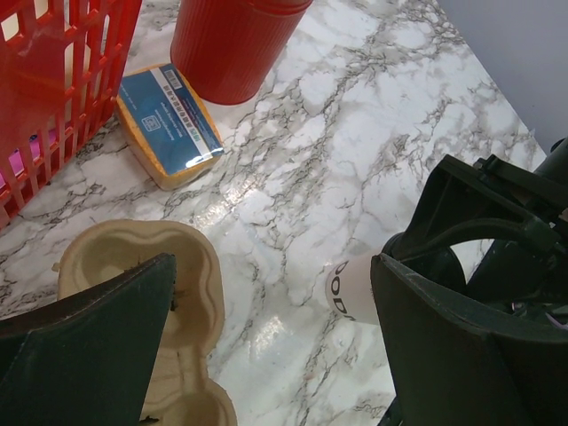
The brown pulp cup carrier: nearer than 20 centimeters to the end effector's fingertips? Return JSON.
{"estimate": true}
